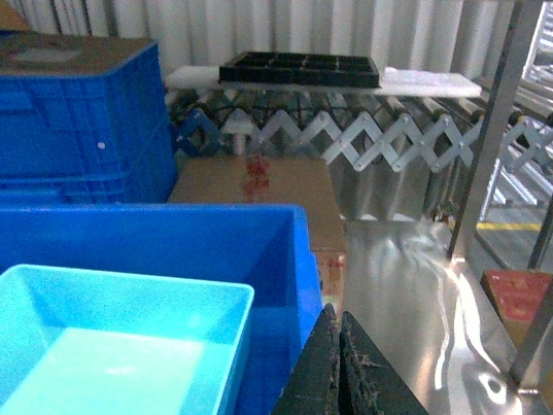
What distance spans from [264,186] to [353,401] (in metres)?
0.920

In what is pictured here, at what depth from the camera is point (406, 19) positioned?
156.7 cm

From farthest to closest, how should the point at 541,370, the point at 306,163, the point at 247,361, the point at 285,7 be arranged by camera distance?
the point at 285,7 > the point at 306,163 > the point at 541,370 > the point at 247,361

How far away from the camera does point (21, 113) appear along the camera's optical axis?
0.644m

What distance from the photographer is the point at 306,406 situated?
0.219 feet

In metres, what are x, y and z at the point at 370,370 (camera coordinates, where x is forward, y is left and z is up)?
(0.075, -0.017, -0.030)

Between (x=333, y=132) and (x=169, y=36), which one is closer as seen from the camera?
(x=333, y=132)

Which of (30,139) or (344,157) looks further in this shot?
(344,157)

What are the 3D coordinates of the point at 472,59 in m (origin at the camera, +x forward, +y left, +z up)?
(1.603, -0.764, 0.580)

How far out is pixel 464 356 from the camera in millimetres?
772

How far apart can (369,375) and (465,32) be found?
1803 millimetres

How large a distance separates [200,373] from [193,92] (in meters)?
0.978

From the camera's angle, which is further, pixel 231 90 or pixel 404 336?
pixel 231 90

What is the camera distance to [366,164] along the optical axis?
1.176 m

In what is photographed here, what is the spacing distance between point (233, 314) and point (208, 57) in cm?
138.9

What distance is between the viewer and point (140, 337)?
566mm

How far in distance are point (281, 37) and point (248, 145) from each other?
730 millimetres

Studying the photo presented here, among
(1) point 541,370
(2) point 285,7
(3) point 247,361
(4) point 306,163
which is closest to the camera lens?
(3) point 247,361

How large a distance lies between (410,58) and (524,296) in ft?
3.310

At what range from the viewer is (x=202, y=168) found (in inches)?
42.41

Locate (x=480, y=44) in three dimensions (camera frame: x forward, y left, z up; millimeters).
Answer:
(1591, -789, 631)

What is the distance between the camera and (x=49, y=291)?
554mm

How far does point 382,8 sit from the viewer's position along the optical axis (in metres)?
1.545
